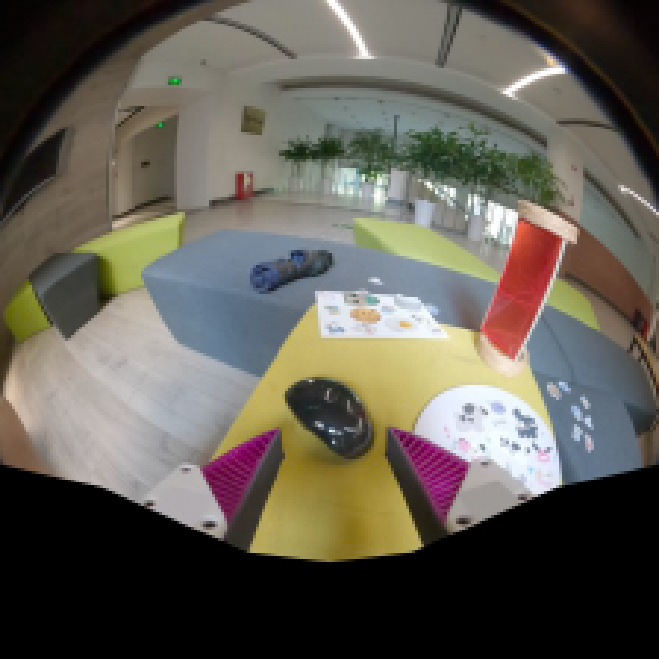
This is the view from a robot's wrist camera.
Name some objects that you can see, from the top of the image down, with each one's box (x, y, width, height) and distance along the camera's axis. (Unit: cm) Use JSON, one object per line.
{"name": "framed picture", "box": [241, 106, 24, 29], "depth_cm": 382.5}
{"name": "green potted plant", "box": [397, 127, 65, 100], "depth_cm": 284.5}
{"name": "green potted plant", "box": [347, 129, 47, 71], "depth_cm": 487.3}
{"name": "green potted plant", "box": [279, 138, 33, 53], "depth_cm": 519.2}
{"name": "green potted plant", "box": [312, 138, 32, 56], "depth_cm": 508.0}
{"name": "red fire extinguisher box", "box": [235, 171, 18, 29], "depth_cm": 432.2}
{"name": "lime green bench", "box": [353, 218, 247, 112], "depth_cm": 105.6}
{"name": "white rectangular sticker sheet", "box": [315, 291, 132, 47], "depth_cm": 42.4}
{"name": "black computer mouse", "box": [285, 377, 89, 82], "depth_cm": 22.7}

